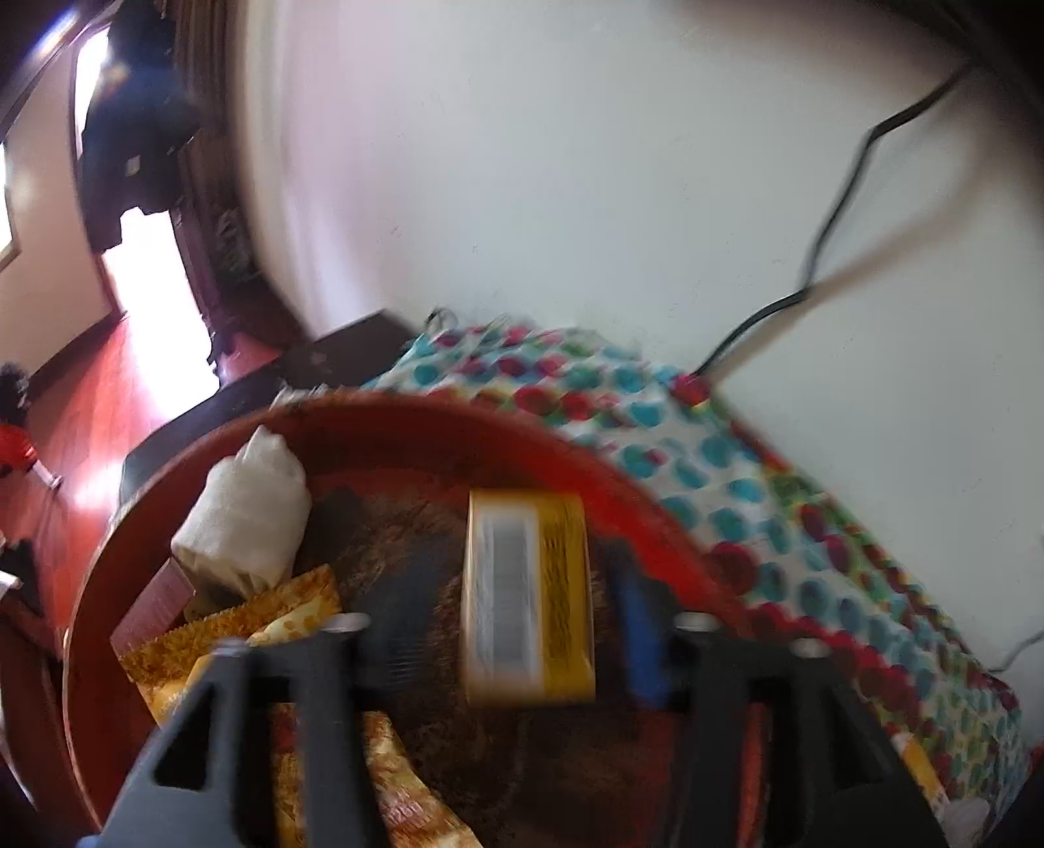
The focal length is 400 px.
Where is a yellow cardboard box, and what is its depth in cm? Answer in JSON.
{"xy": [527, 597], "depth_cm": 9.2}
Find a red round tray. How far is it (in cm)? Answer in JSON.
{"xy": [457, 418], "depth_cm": 20.3}
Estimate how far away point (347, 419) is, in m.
0.202
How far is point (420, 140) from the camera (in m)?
0.356
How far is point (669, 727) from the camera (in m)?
0.136
